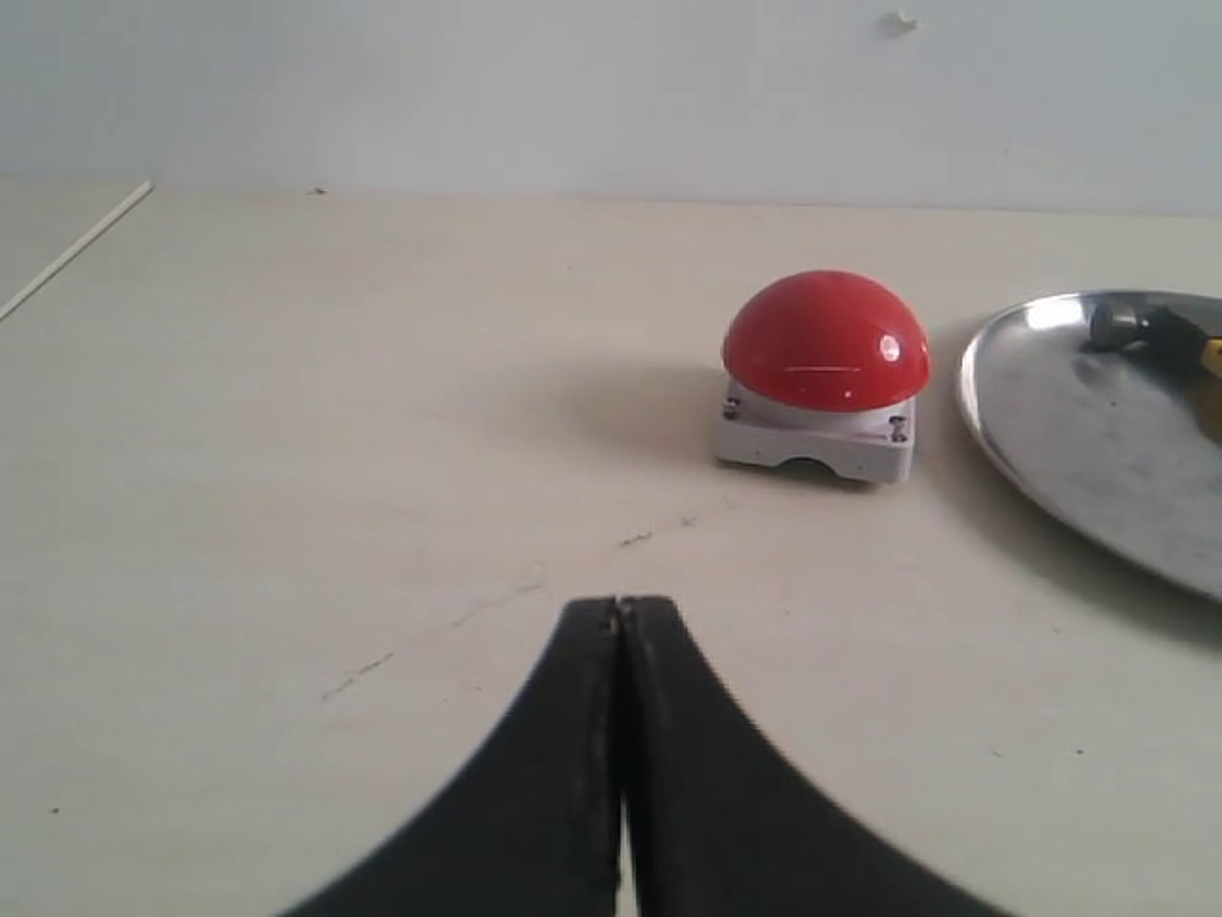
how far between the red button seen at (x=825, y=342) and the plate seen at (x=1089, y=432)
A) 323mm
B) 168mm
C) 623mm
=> B
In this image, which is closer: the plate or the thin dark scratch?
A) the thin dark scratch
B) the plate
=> A
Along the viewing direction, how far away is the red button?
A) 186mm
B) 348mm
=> B
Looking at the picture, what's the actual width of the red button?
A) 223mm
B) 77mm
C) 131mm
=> B
